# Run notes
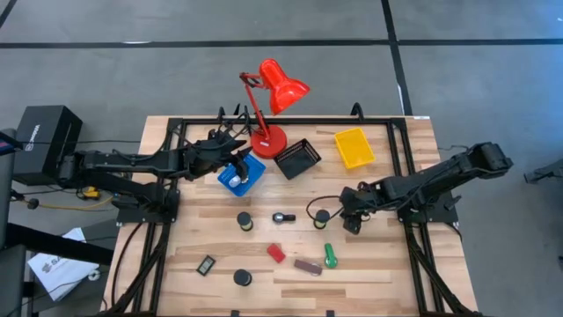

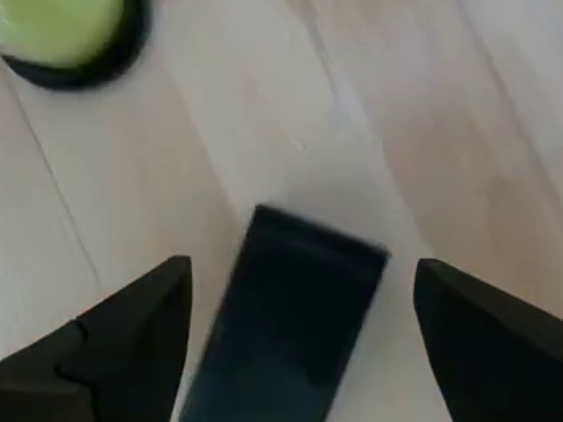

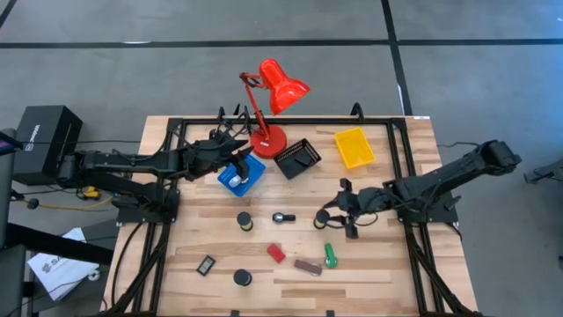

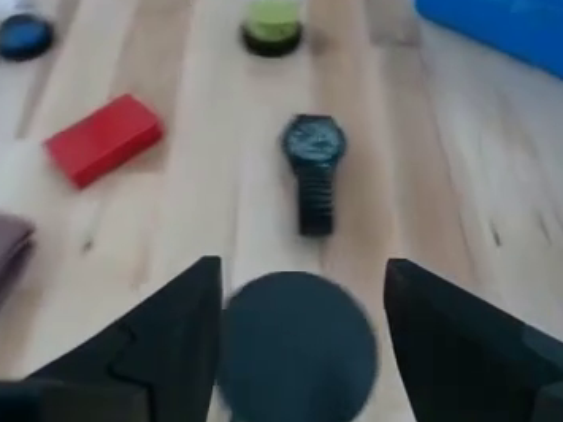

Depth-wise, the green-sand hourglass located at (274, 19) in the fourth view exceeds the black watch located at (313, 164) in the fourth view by 62mm.
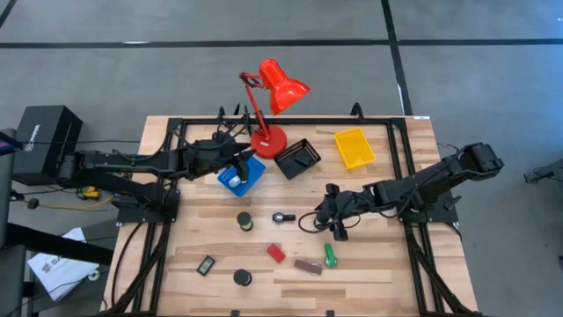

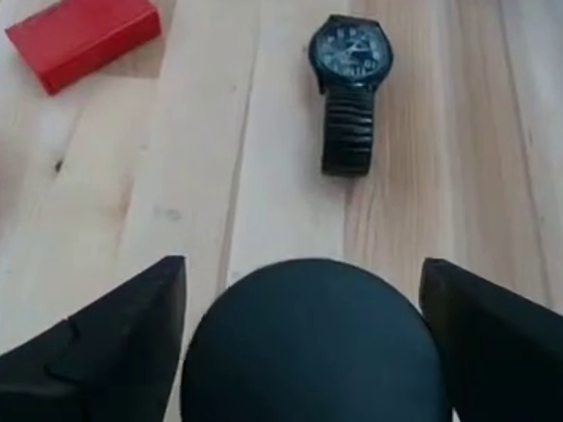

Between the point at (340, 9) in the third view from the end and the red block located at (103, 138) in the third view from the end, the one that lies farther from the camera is the point at (340, 9) in the third view from the end.
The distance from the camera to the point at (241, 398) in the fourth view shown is 131mm.
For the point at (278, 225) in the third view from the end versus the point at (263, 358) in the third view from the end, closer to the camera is the point at (263, 358) in the third view from the end.
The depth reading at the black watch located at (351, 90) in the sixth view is 213mm.
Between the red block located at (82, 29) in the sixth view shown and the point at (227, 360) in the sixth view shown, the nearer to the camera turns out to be the point at (227, 360) in the sixth view shown.
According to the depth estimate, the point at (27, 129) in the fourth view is 315mm from the camera.
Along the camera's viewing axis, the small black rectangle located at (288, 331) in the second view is 134mm out.
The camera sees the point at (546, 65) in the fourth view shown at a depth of 345mm.
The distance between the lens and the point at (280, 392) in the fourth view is 132mm.
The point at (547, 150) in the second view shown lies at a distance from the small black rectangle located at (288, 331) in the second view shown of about 82mm.
